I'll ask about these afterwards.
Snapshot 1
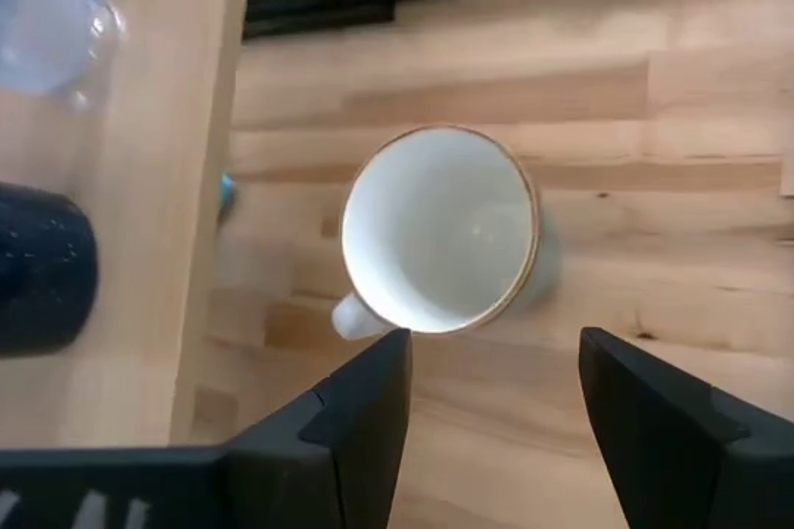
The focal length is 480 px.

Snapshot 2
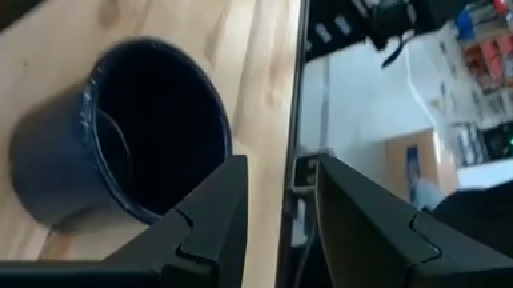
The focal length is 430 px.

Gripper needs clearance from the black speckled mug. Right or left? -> Right
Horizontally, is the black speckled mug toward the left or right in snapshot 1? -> Left
